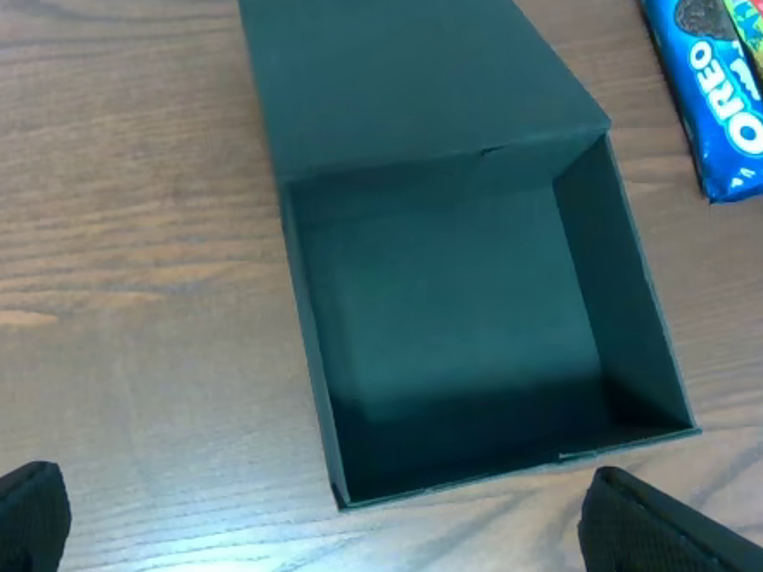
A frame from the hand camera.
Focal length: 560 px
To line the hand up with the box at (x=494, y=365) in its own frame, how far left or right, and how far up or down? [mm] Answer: Move 120mm to the right and 139mm down.
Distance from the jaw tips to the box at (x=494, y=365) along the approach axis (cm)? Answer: Approx. 25.3cm.
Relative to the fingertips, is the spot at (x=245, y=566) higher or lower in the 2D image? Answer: The spot at (x=245, y=566) is lower in the 2D image.
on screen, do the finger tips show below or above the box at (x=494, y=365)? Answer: The finger tips appear below the box at (x=494, y=365) in the camera image.
